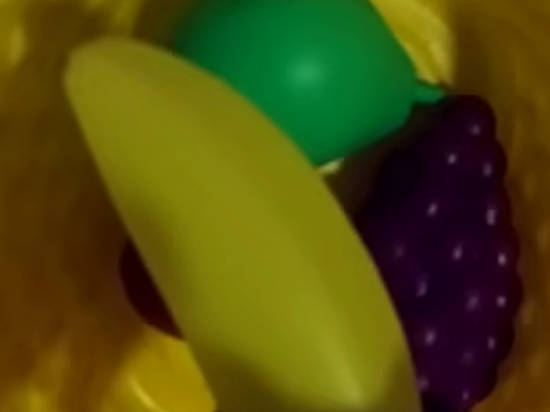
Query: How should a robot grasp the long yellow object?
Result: Across its narrow width, gently
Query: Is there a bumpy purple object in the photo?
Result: Yes
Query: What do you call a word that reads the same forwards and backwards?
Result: A palindrome
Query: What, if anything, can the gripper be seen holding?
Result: Nothing visible
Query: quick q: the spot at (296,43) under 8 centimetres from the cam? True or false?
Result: false
